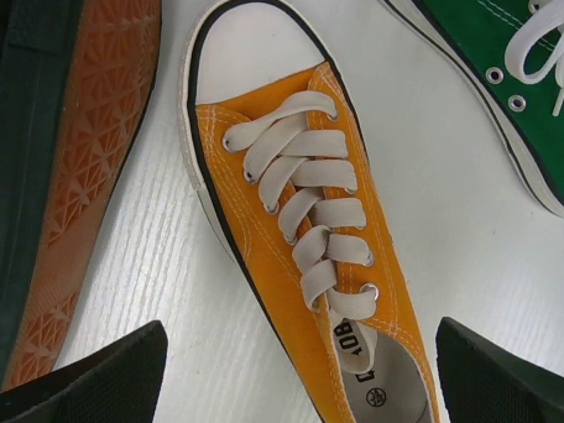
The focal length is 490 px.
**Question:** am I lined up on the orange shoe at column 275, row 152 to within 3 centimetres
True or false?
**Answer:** True

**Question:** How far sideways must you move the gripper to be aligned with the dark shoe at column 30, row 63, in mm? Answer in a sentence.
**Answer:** The off-center distance of the dark shoe at column 30, row 63 from the gripper centerline is 89 millimetres left.

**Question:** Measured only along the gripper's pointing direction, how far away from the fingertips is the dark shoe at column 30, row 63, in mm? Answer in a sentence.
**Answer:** Depth-wise, along the approach, the dark shoe at column 30, row 63 lies in front of the fingers by 75 millimetres.

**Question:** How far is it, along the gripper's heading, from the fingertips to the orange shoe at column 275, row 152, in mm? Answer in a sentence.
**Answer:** Ignoring sideways offset, the orange shoe at column 275, row 152 is ahead of the fingertips along the gripper's axis by 96 millimetres.

